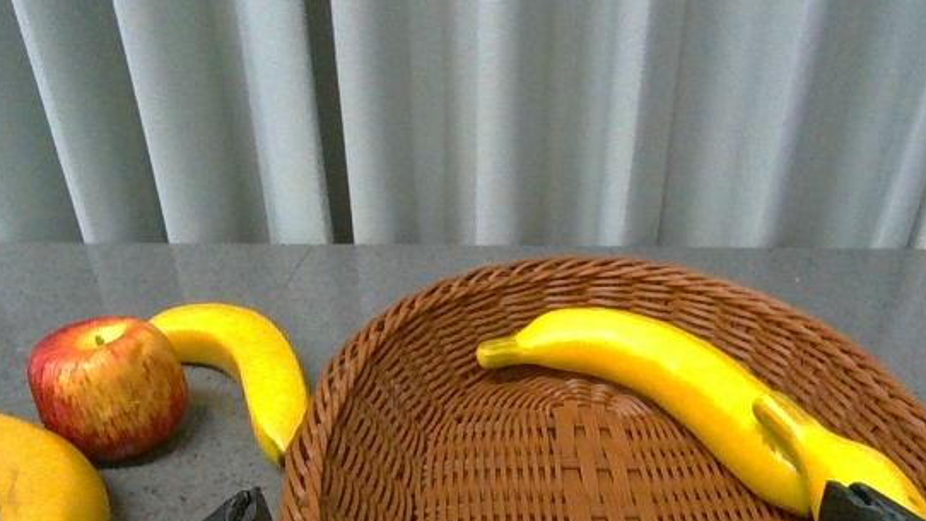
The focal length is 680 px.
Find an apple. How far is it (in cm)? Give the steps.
Position in the image: (105, 374)
Endpoints: (87, 320), (132, 456)
Apparent size = √((132 − 87)² + (456 − 320)²) = 143 px
Actual size ≈ 7.4 cm
Depth = focal length × actual size / apparent size = 680 × 7.4 / 143 = 35.2 cm
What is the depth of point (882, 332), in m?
0.480
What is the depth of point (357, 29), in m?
0.543
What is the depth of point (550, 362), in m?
0.385
